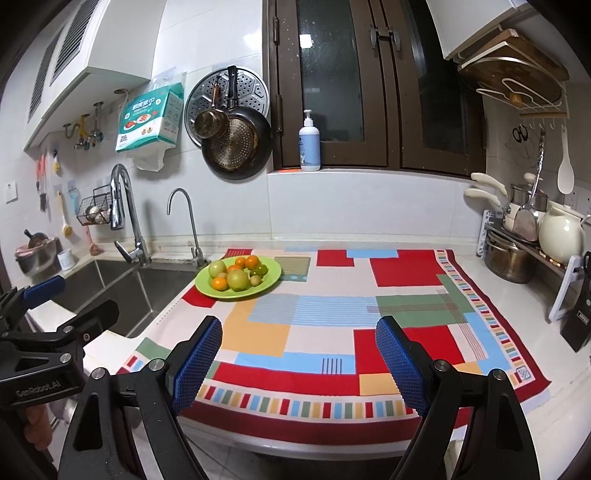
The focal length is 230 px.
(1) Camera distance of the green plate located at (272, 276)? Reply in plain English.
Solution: The estimated depth of the green plate located at (272, 276) from the camera is 544 millimetres.
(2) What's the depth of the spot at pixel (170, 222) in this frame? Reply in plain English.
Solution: In this image, the depth of the spot at pixel (170, 222) is roughly 747 millimetres.
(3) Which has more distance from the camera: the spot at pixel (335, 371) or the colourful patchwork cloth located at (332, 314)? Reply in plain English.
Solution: Ranking the colourful patchwork cloth located at (332, 314) and the spot at pixel (335, 371) by depth, the farther comes out as the colourful patchwork cloth located at (332, 314).
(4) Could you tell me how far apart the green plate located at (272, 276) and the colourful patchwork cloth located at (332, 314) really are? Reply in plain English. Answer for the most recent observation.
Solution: The colourful patchwork cloth located at (332, 314) lies at a distance from the green plate located at (272, 276) of about 188 millimetres.
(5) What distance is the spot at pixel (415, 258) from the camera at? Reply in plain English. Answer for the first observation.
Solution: As far as I can tell, the spot at pixel (415, 258) is 604 millimetres from the camera.
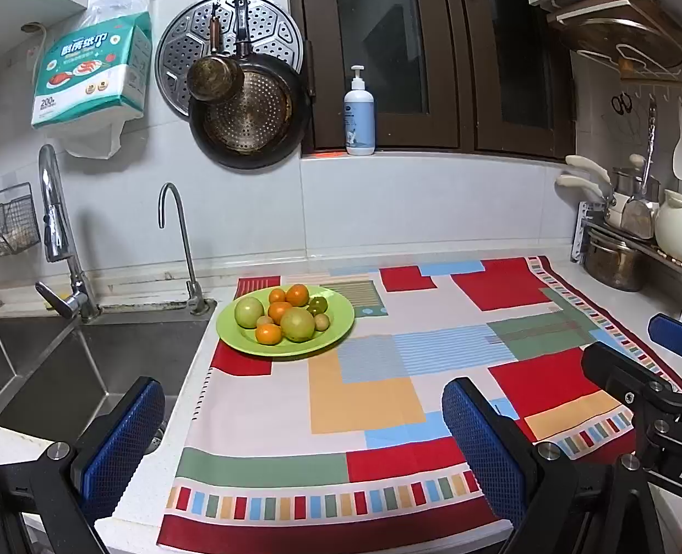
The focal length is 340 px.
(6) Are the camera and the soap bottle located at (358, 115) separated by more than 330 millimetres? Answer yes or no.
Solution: yes
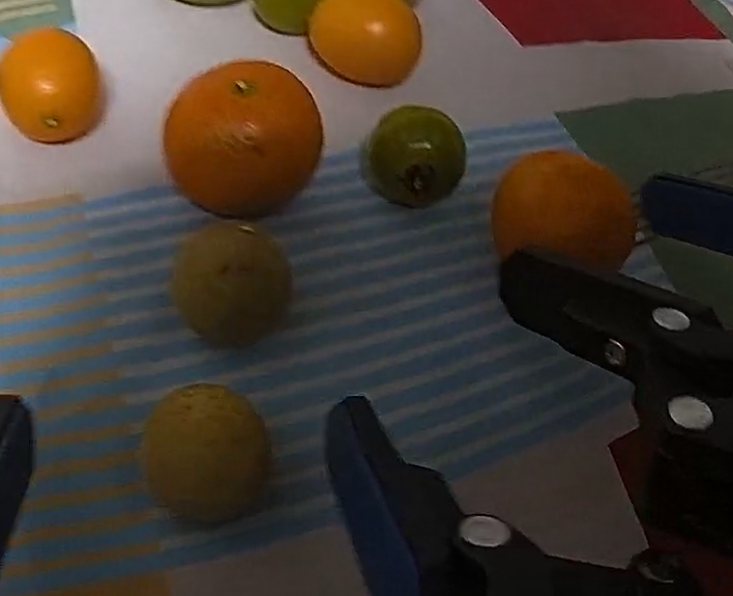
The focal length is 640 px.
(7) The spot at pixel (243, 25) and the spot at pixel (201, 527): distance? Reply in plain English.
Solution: A string stretched from the spot at pixel (243, 25) to the spot at pixel (201, 527) would measure 171 millimetres.
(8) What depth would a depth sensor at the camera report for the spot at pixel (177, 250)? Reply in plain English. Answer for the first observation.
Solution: The spot at pixel (177, 250) sits 761 millimetres from the camera.
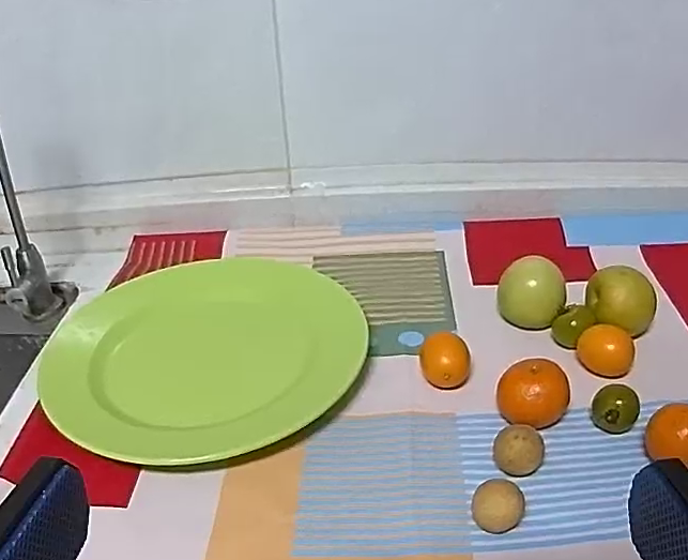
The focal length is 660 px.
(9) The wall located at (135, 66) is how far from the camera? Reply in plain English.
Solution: Measured from the camera, the wall located at (135, 66) is 523 millimetres away.
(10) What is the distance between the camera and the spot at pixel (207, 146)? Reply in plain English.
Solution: The camera's distance to the spot at pixel (207, 146) comes out to 559 millimetres.
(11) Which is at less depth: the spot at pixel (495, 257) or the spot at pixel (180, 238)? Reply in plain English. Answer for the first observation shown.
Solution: Of the spot at pixel (495, 257) and the spot at pixel (180, 238), the one in front from the camera's view is the spot at pixel (495, 257).
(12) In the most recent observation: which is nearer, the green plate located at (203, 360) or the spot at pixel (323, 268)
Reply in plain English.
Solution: Between the spot at pixel (323, 268) and the green plate located at (203, 360), the nearer to the camera turns out to be the green plate located at (203, 360).
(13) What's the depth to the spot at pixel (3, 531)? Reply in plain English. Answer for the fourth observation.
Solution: The spot at pixel (3, 531) is at a depth of 81 millimetres.
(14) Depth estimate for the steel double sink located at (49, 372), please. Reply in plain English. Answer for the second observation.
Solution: The camera is separated from the steel double sink located at (49, 372) by 427 millimetres.
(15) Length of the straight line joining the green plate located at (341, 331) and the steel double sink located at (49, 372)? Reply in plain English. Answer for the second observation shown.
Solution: In the real scene, the green plate located at (341, 331) and the steel double sink located at (49, 372) are separated by 538 millimetres, point to point.
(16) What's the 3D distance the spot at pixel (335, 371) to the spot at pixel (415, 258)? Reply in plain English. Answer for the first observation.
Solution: The spot at pixel (335, 371) and the spot at pixel (415, 258) are 449 millimetres apart.
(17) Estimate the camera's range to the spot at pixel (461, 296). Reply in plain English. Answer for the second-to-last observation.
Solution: Looking through the camera, the spot at pixel (461, 296) is about 170 millimetres away.
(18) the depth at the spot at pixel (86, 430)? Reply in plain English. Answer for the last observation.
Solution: In camera coordinates, the spot at pixel (86, 430) has a depth of 350 millimetres.
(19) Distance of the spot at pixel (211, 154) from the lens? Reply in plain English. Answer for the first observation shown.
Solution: The distance from the camera to the spot at pixel (211, 154) is 592 millimetres.
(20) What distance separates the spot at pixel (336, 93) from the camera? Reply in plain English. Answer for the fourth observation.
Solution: Along the camera's viewing axis, the spot at pixel (336, 93) is 532 millimetres out.
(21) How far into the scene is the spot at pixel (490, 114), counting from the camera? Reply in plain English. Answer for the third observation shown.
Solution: As far as I can tell, the spot at pixel (490, 114) is 214 millimetres from the camera.
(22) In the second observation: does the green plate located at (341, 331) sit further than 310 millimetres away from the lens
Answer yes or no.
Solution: yes
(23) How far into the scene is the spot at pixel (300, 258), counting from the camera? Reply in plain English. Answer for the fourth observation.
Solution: The distance between the lens and the spot at pixel (300, 258) is 538 millimetres.
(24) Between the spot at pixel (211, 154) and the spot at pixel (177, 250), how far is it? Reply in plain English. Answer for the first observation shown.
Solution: The distance separating the spot at pixel (177, 250) and the spot at pixel (211, 154) is roughly 377 millimetres.
